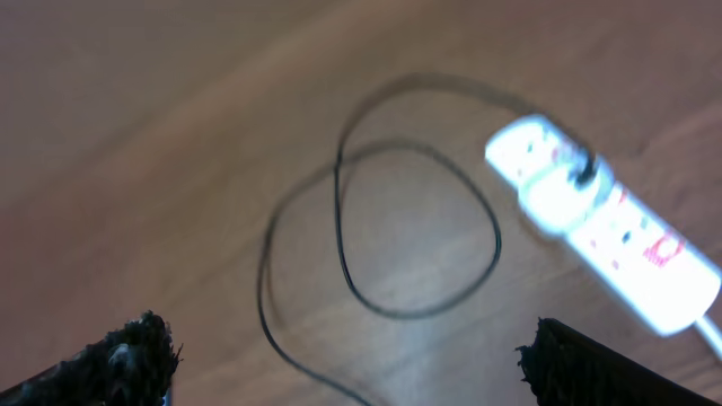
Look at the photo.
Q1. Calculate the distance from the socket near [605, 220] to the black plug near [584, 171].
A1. roughly 2.0 in

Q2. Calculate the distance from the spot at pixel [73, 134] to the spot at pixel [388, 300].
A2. roughly 19.9 in

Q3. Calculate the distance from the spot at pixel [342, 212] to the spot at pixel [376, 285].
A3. roughly 3.5 in

